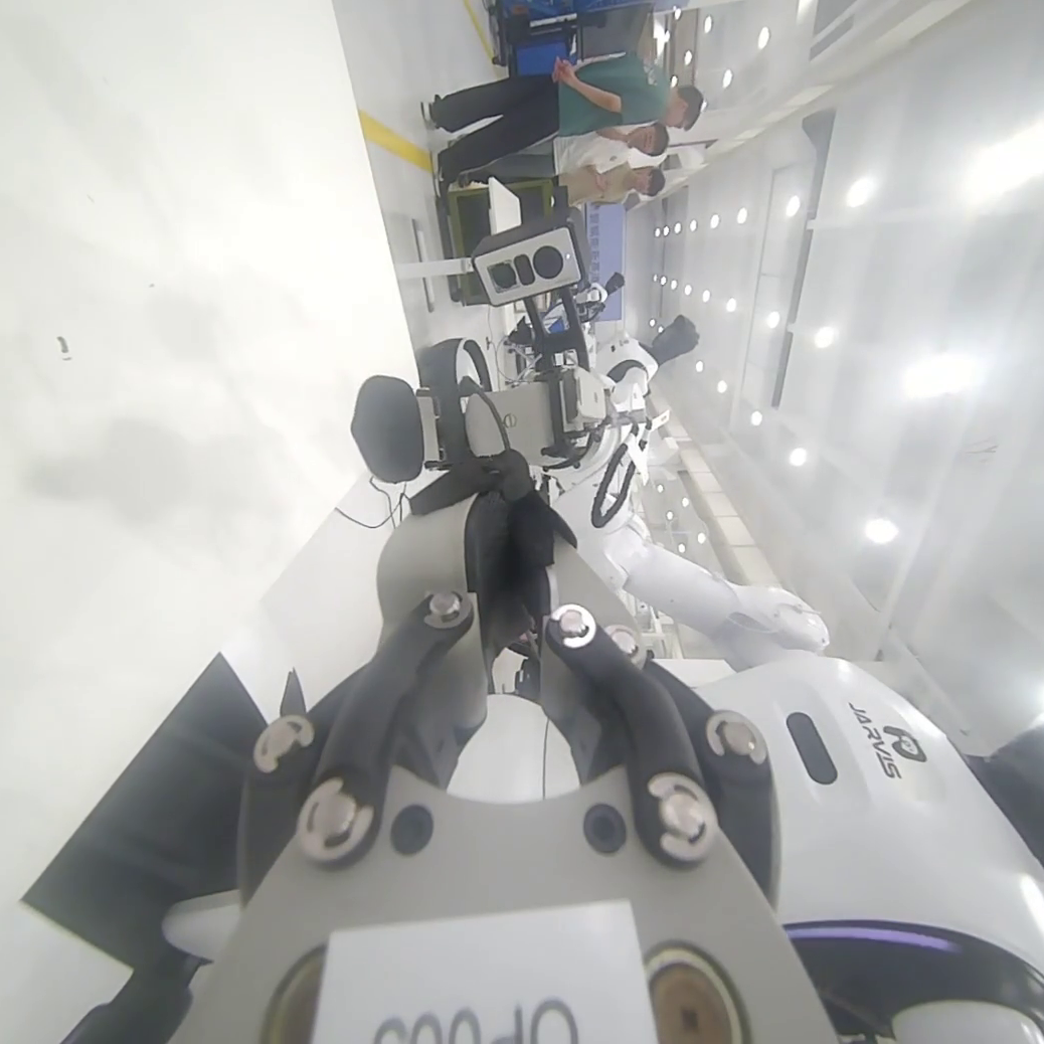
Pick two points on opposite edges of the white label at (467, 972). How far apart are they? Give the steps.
True span ≈ 3.2 cm
Edges: (325, 972), (643, 972)
Apparent span = 643 − 325 = 318 px
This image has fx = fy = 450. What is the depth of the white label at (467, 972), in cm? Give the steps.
Depth = focal length × true span ÷ apparent span = 450 × 3.2 ÷ 318 = 4.5 cm
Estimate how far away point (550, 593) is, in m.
0.102
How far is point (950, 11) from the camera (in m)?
3.801
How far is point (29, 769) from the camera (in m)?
0.217
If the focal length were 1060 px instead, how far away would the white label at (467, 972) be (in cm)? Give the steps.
Depth = focal length × true span ÷ apparent span = 1060 × 3.2 ÷ 318 = 10.7 cm
